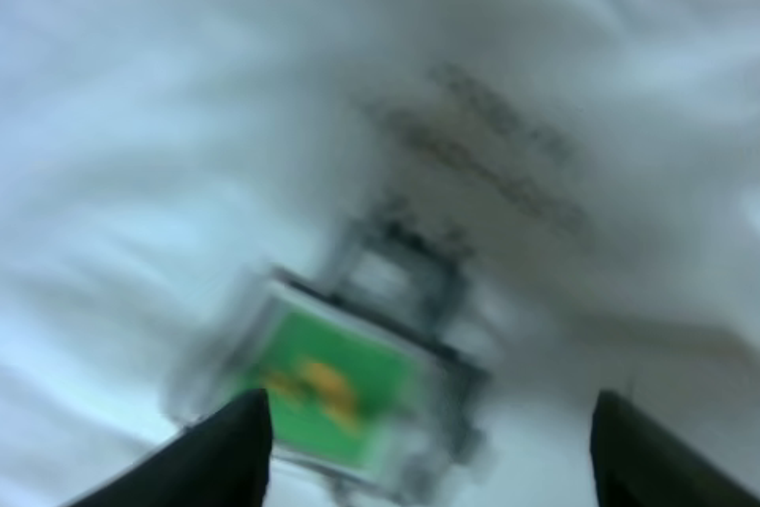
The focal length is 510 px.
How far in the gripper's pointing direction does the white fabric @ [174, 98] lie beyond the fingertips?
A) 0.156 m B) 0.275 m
A
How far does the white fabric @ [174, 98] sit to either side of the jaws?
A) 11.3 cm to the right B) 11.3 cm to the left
B
